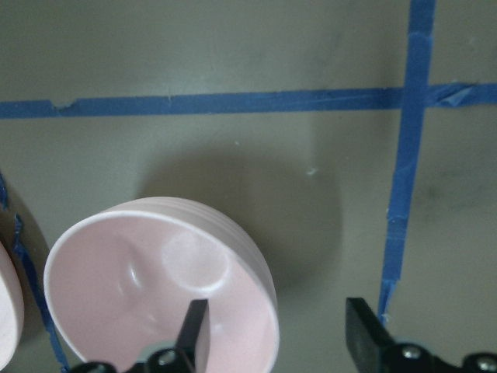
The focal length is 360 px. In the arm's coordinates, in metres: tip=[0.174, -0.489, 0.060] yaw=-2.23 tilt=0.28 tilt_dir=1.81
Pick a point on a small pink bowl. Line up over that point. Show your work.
Small pink bowl: pixel (125, 272)
Going straight down, the gripper lands at: (276, 317)
Gap right in the image ≈ -0.095 m
Gap up in the image ≈ -0.009 m (as if seen from straight overhead; perspective puts the point's pixel above the landing spot)
Image right, in the arm's axes = (cos(yaw), sin(yaw)) = (cos(-2.23), sin(-2.23)) = (-0.612, -0.790)
Image up, in the arm's axes = (-sin(yaw), cos(yaw)) = (0.790, -0.612)
Move = gap right × image right + gap up × image up = -0.095 × (-0.612, -0.790) + (-0.009) × (0.790, -0.612) = (0.051, 0.081) m
Goal = tip + move = (0.174, -0.489) + (0.051, 0.081) = (0.225, -0.408) m
Distance to move = √(0.051² + 0.081²) = 0.096 m
Lined up already (within 0.02 m)? 0.096 ≥ 0.02, so no
